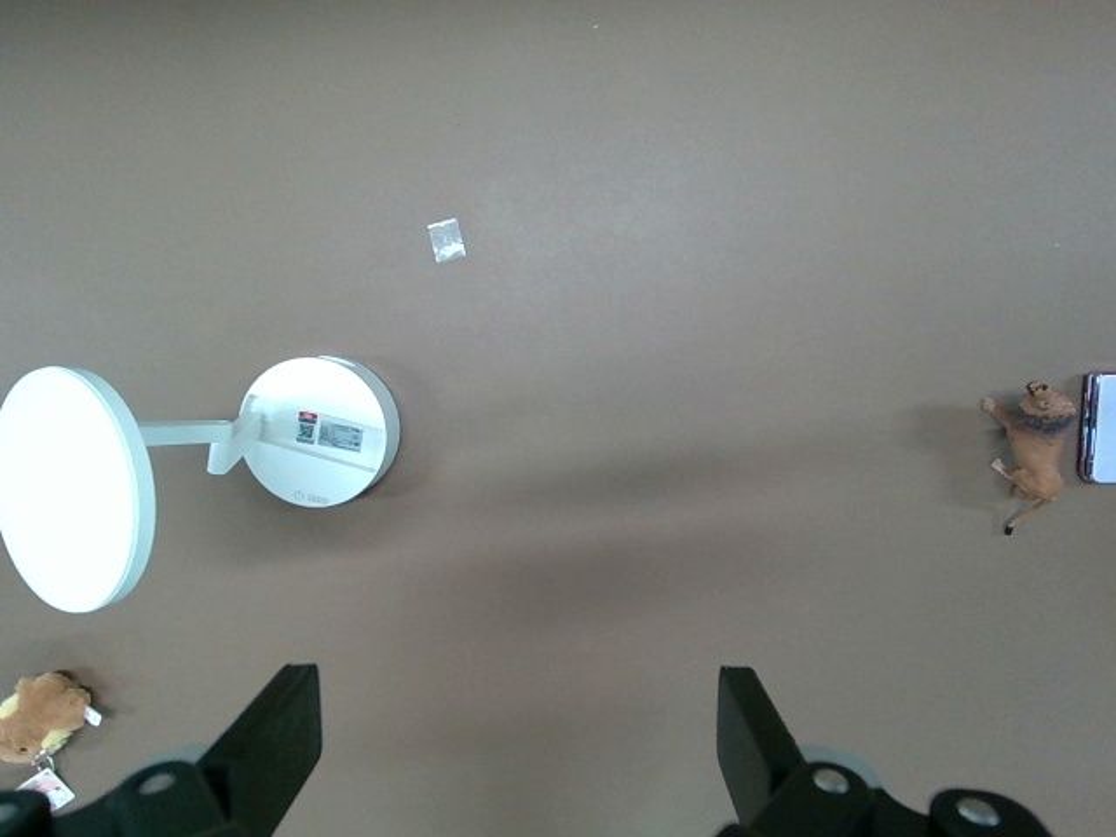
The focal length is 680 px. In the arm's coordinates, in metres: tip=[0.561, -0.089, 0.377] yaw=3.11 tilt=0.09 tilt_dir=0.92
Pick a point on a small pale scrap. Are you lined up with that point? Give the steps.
Small pale scrap: at (447, 243)
Going straight down, the gripper lands at: (576, 426)
Error right in the picture ≈ -0.099 m
Error up in the picture ≈ 0.146 m
Picture right, in the arm's axes = (cos(yaw), sin(yaw)) = (cos(3.11), sin(3.11)) = (-1.000, 0.032)
Picture up, in the arm's axes = (-sin(yaw), cos(yaw)) = (-0.032, -1.000)
Move = error right × picture right + error up × picture up = -0.099 × (-1.000, 0.032) + 0.146 × (-0.032, -1.000) = (0.094, -0.149) m
New position = tip + move = (0.561, -0.089) + (0.094, -0.149) = (0.655, -0.238) m
Length of the move = √(0.094² + (-0.149)²) = 0.176 m
Lined up (within 0.02 m)? 0.176 ≥ 0.02, so no
